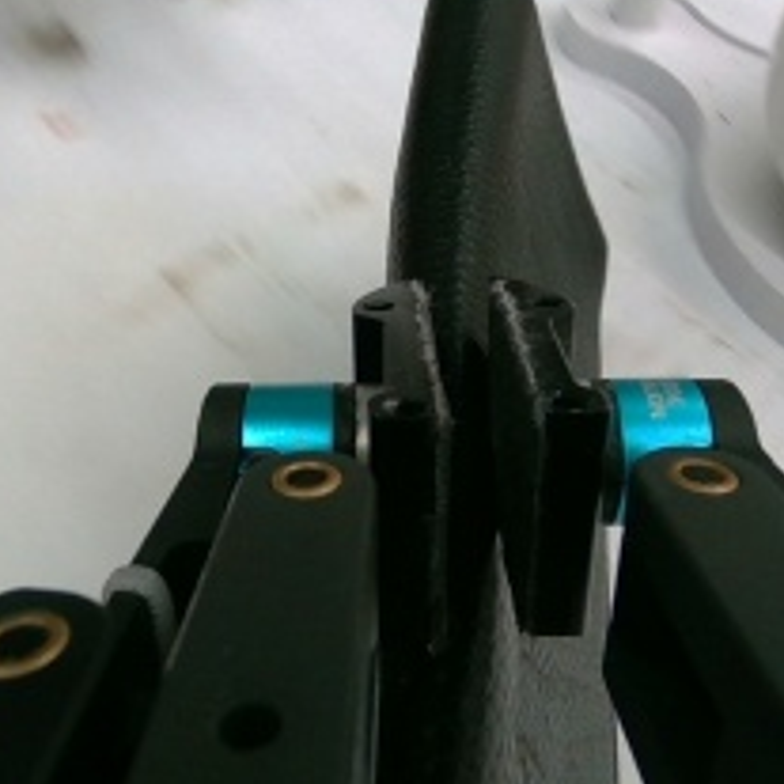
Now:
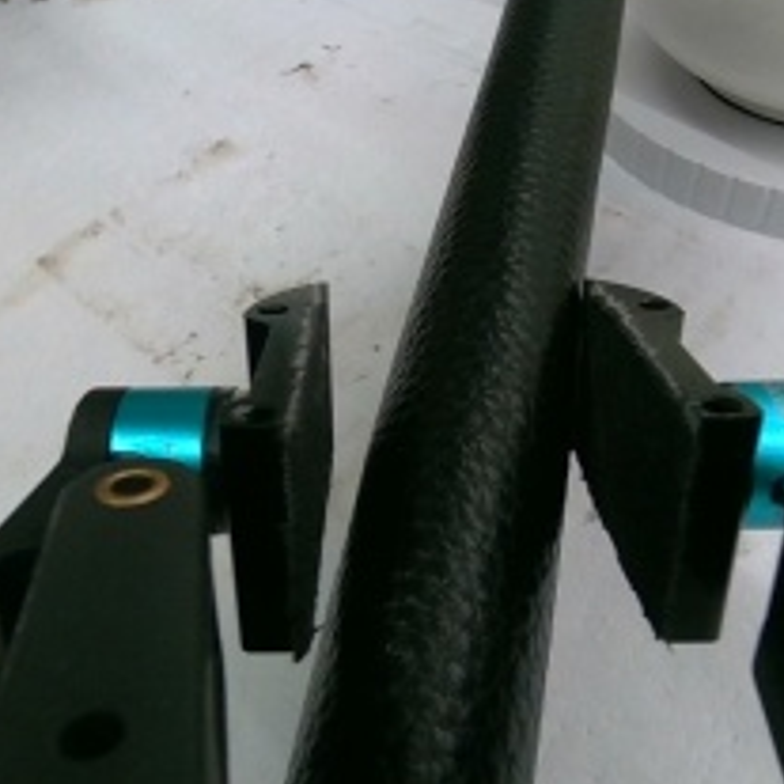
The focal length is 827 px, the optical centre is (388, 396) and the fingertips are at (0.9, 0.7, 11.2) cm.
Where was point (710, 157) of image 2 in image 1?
out of view
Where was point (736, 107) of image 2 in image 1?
out of view
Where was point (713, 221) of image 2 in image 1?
out of view
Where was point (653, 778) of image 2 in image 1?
out of view
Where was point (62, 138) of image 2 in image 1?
[190, 148]
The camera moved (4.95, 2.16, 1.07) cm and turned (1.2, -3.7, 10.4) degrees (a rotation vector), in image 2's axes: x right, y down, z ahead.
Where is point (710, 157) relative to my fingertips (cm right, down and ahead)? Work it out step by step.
In image 1: out of view, so can't triangulate
Depth ≈ 22.6 cm
Right of the camera = (x − centre x) × depth ÷ focal length = (710 − 388) × 22.6 ÷ 827 = 8.8 cm
Down from the camera = (y − centre y) × depth ÷ focal length = (157 − 396) × 22.6 ÷ 827 = -6.5 cm
Offset = (right, down, depth) − fingertips = (8.8, -6.5, 22.6) − (0.9, 0.7, 11.2) = (7.9, -7.2, 11.4) cm
Is that point where the fingertips would close? no
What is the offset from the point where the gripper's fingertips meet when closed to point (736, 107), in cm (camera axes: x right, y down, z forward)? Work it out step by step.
In image 1: out of view, so can't triangulate
Depth ≈ 23.6 cm
Right of the camera = (x − centre x) × depth ÷ focal length = (736 − 388) × 23.6 ÷ 827 = 9.9 cm
Down from the camera = (y − centre y) × depth ÷ focal length = (107 − 396) × 23.6 ÷ 827 = -8.2 cm
Offset = (right, down, depth) − fingertips = (9.9, -8.2, 23.6) − (0.9, 0.7, 11.2) = (9.0, -8.9, 12.4) cm
Is that point where the fingertips would close? no
